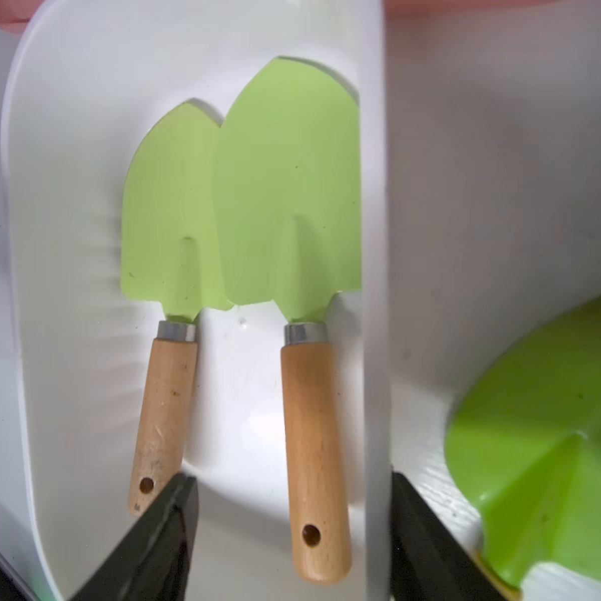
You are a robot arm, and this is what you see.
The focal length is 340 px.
Making a two-panel strip of the shovel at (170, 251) and the yellow handle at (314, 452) arranged as they are in the photo, which panel goes on the left, the shovel or the yellow handle? Answer: the shovel
If the yellow handle were exchanged with the shovel, would the yellow handle have to travel rightward in the camera's view? Answer: no
